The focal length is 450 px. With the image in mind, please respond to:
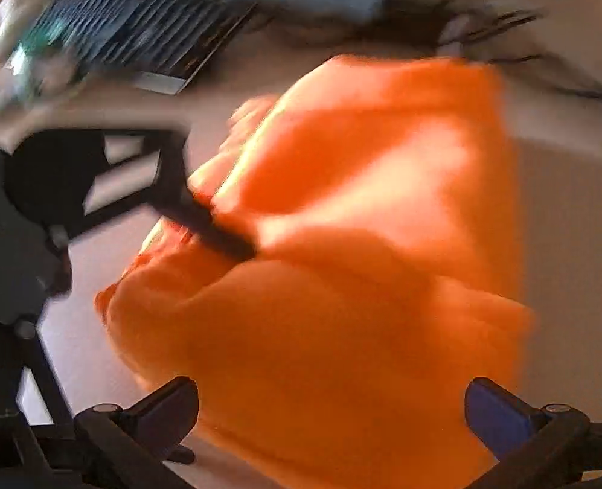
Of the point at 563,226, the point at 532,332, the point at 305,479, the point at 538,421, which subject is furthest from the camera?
the point at 563,226

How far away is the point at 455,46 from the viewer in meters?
0.398

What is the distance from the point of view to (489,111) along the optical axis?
0.272 metres

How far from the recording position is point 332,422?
0.164 meters

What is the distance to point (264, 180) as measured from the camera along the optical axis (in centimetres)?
25.6

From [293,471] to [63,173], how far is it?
0.154 metres

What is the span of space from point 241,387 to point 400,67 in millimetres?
226

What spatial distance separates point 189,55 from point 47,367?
360mm

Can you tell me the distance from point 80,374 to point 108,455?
0.192 m

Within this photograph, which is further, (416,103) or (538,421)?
(416,103)

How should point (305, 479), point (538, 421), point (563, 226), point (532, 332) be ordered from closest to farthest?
point (538, 421) → point (305, 479) → point (532, 332) → point (563, 226)

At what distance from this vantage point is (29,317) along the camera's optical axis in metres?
0.166

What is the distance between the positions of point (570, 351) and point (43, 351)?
0.273 meters

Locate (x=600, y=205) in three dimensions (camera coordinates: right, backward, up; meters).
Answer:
(0.231, -0.296, 0.035)

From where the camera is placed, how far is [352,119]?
27.0 centimetres

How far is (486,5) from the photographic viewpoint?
400mm

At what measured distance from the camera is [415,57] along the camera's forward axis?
449 mm

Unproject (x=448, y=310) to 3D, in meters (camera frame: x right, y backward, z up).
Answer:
(0.061, -0.180, -0.027)

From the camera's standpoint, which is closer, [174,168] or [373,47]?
[174,168]

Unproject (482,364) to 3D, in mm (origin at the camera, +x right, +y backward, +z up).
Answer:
(72, -167, -47)

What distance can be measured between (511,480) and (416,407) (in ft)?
0.354

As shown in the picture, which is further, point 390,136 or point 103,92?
point 103,92

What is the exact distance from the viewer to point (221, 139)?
1.192 ft
